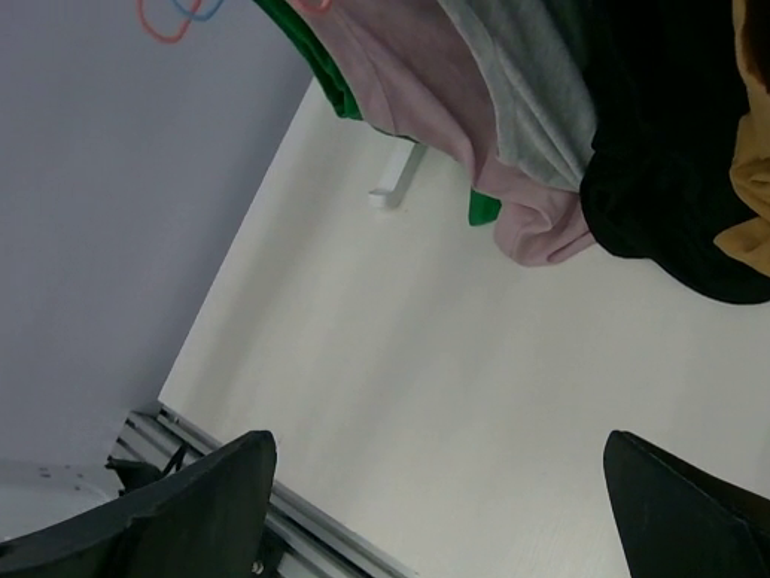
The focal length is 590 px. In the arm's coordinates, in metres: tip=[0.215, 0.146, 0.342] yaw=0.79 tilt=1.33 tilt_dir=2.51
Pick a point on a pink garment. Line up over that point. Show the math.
Pink garment: pixel (404, 60)
Going straight down, the gripper lands at: (696, 552)
Gap right in the image ≈ -0.121 m
Gap up in the image ≈ 0.368 m
Image right, in the arm's axes = (cos(yaw), sin(yaw)) = (cos(0.79), sin(0.79)) = (0.704, 0.710)
Image up, in the arm's axes = (-sin(yaw), cos(yaw)) = (-0.710, 0.704)
Move = gap right × image right + gap up × image up = -0.121 × (0.704, 0.710) + 0.368 × (-0.710, 0.704) = (-0.346, 0.173) m
Goal = tip + move = (0.215, 0.146) + (-0.346, 0.173) = (-0.131, 0.319) m
Length of the move = √((-0.346)² + 0.173²) = 0.387 m
Already lined up (within 0.02 m)? 0.387 ≥ 0.02, so no
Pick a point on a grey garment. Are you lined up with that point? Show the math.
Grey garment: pixel (526, 43)
Going straight down, the gripper lands at: (696, 552)
Gap right in the image ≈ -0.021 m
Gap up in the image ≈ 0.327 m
Image right, in the arm's axes = (cos(yaw), sin(yaw)) = (cos(0.79), sin(0.79)) = (0.704, 0.710)
Image up, in the arm's axes = (-sin(yaw), cos(yaw)) = (-0.710, 0.704)
Move = gap right × image right + gap up × image up = -0.021 × (0.704, 0.710) + 0.327 × (-0.710, 0.704) = (-0.247, 0.215) m
Goal = tip + move = (0.215, 0.146) + (-0.247, 0.215) = (-0.032, 0.361) m
Length of the move = √((-0.247)² + 0.215²) = 0.327 m
Lined up (within 0.02 m)? 0.327 ≥ 0.02, so no
